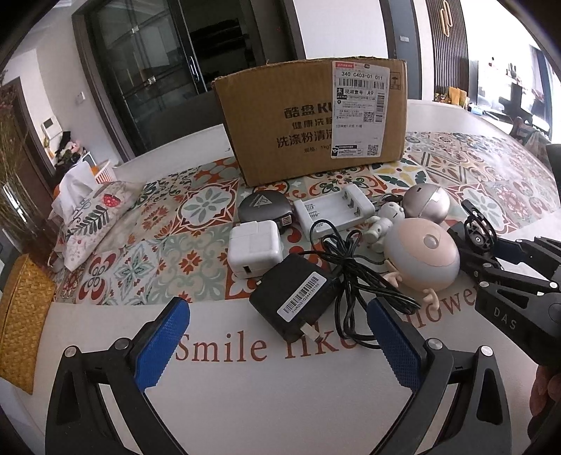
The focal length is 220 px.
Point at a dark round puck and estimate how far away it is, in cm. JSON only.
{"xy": [264, 207], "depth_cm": 21.6}
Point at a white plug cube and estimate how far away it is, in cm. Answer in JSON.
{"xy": [254, 247], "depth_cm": 18.0}
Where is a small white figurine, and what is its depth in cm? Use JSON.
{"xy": [384, 224], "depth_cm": 17.6}
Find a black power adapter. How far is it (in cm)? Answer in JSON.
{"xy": [294, 298], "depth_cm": 13.9}
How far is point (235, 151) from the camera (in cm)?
24.8
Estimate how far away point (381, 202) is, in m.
0.220
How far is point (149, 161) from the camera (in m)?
0.533
